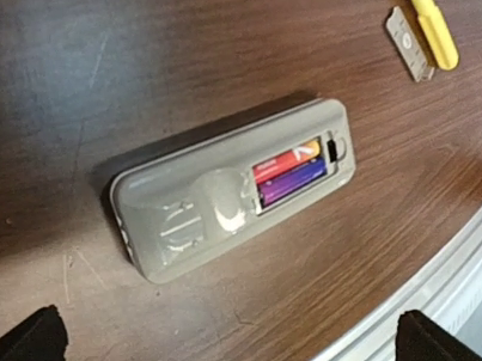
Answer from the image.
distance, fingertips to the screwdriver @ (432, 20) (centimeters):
28
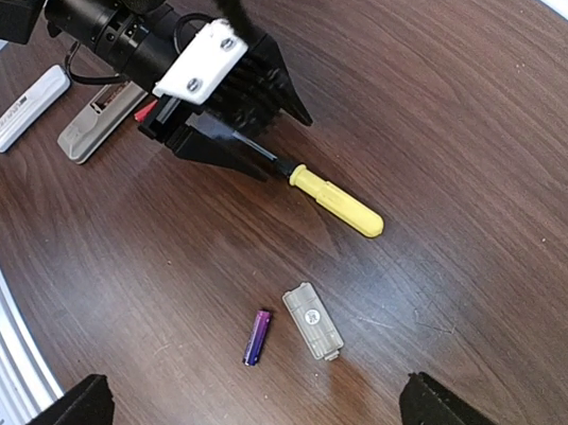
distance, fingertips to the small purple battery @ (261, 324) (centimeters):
17
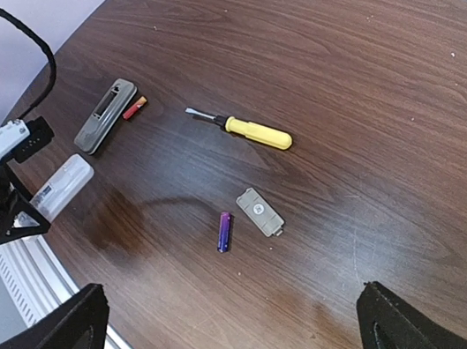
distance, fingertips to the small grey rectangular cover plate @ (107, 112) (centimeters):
41
